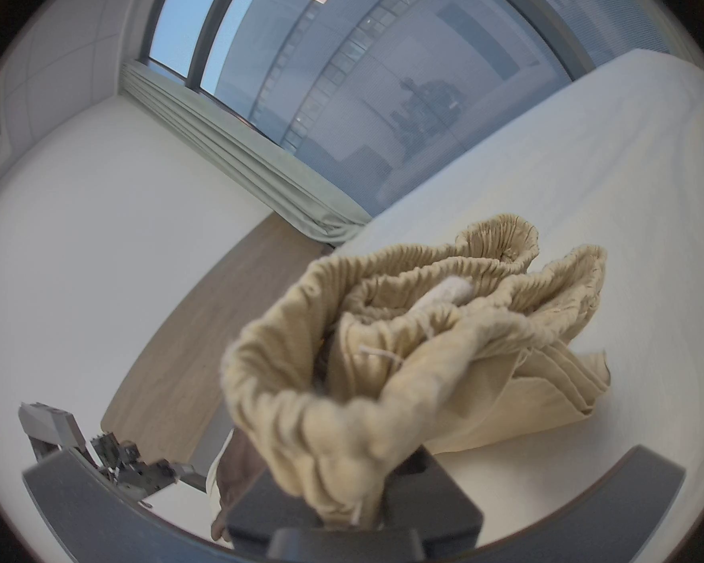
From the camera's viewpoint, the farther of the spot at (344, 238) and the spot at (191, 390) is the spot at (344, 238).
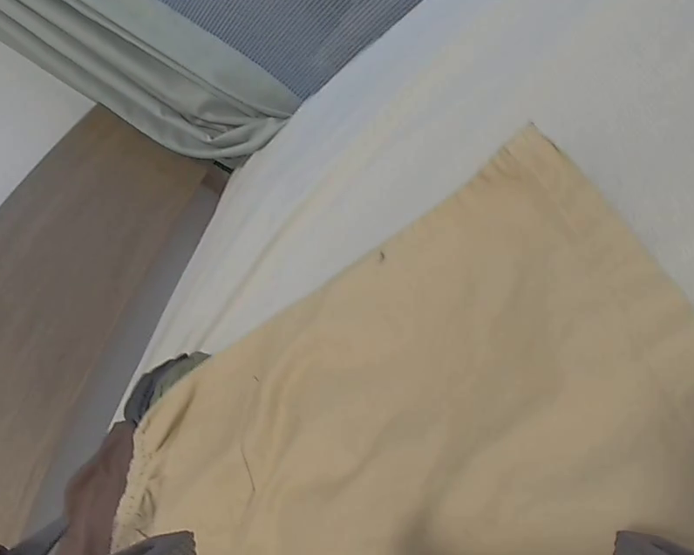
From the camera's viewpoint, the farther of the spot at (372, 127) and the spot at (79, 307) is the spot at (79, 307).
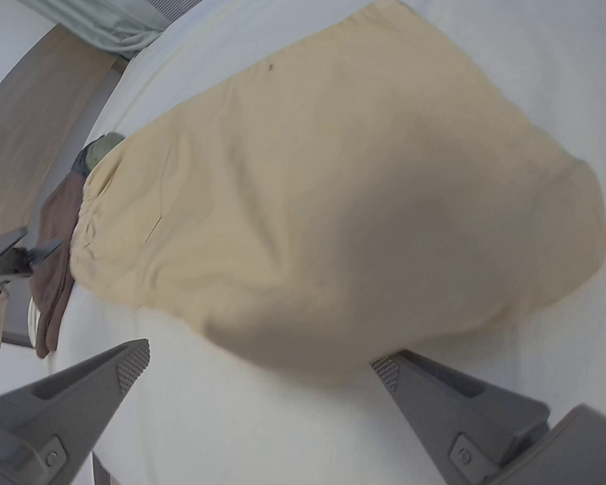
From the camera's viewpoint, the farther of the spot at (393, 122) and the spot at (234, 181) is the spot at (234, 181).
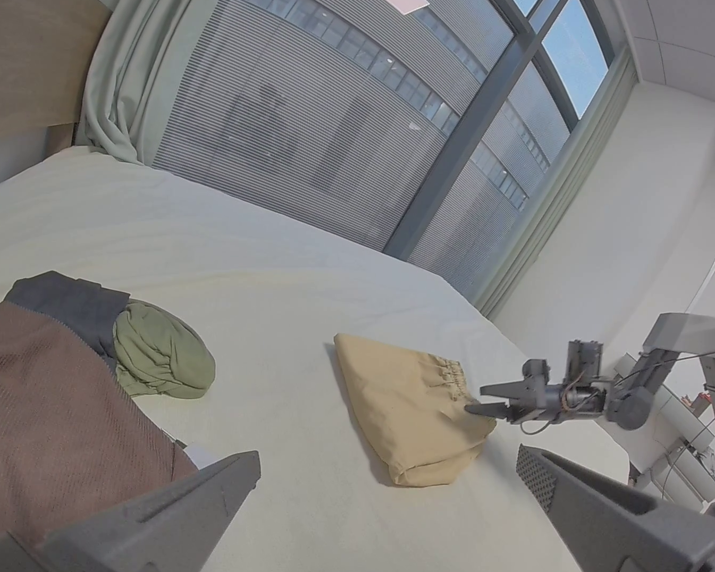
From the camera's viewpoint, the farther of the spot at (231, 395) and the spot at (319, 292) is the spot at (319, 292).
